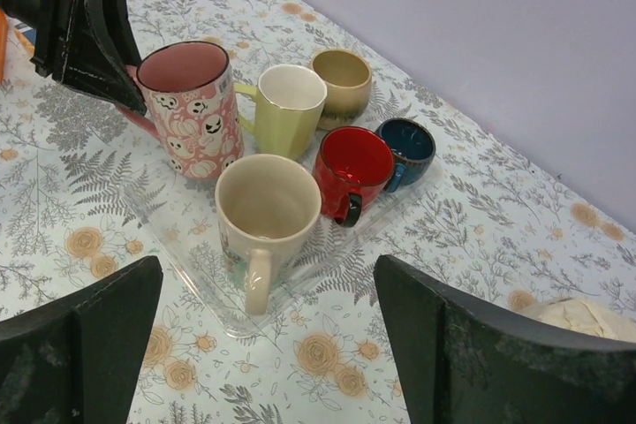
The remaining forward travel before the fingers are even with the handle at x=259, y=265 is 3 inches.
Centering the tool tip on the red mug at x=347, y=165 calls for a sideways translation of 4 inches right.
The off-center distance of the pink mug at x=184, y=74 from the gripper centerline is 3 inches left.
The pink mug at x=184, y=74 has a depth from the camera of 15 inches.
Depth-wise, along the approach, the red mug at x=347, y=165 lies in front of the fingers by 12 inches.
